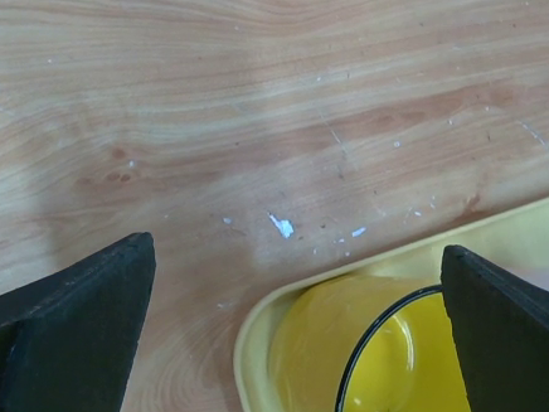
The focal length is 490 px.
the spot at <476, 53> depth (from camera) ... 29.0 cm
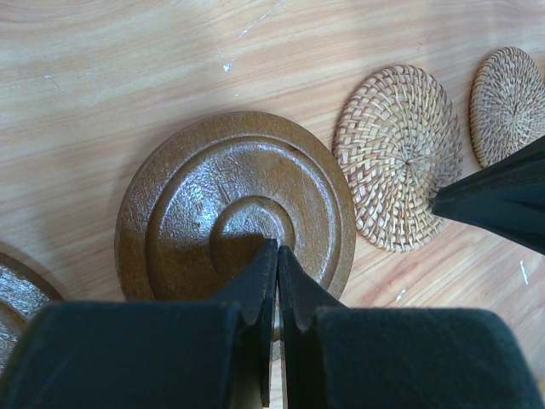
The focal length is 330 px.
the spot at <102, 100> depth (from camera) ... 11.7 cm
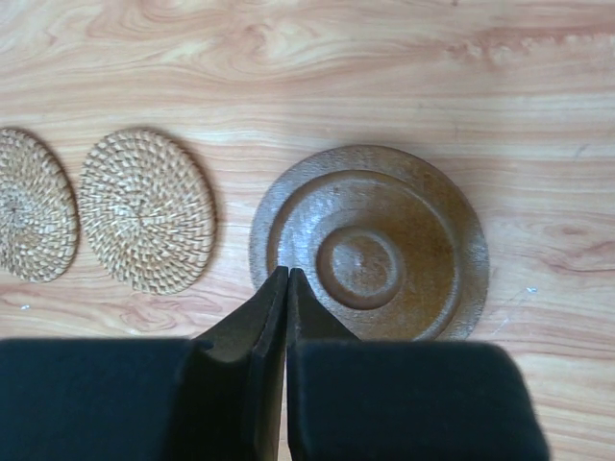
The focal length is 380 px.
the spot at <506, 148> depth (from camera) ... 14.7 cm
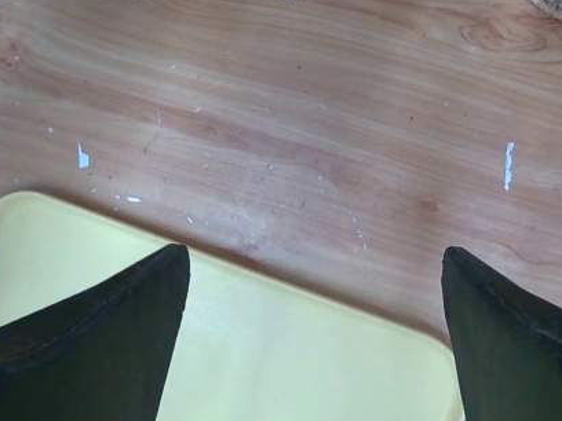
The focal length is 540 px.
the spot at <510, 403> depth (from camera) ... 9.0 cm
